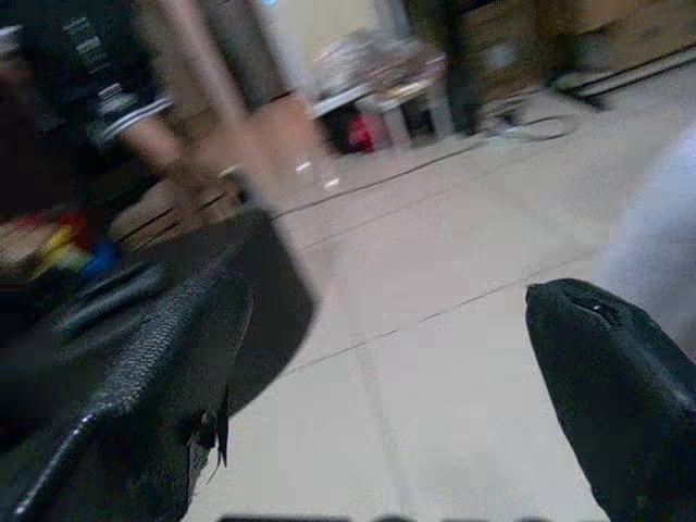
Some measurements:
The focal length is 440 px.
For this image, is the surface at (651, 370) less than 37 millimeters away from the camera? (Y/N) N
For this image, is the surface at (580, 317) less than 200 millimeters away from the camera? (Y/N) Y
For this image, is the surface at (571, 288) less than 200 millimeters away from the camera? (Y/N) Y
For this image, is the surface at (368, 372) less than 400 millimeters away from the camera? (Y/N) N
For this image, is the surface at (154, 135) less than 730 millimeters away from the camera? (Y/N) N
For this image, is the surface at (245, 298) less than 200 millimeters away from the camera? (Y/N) Y
